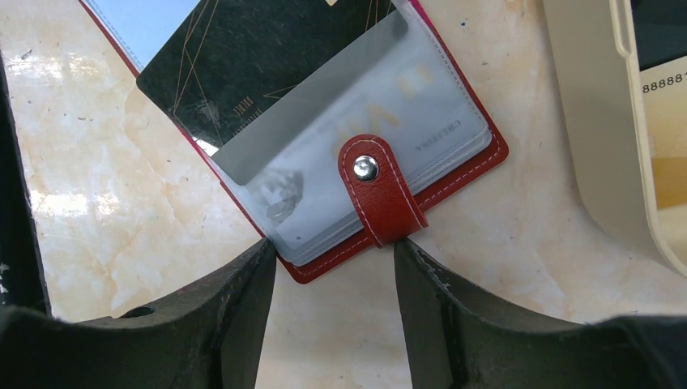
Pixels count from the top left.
Input: If the picture were gradually cropped from its right side, which of the gold card @ <664, 79> or the dark credit card @ <246, 48> would survive longer?
[A] the gold card [B] the dark credit card
Output: B
Input: If the gold card @ <664, 79> were moved to the opposite side of the gripper, would it then be to the right of the gripper from the camera's view?
[A] yes [B] no
Output: B
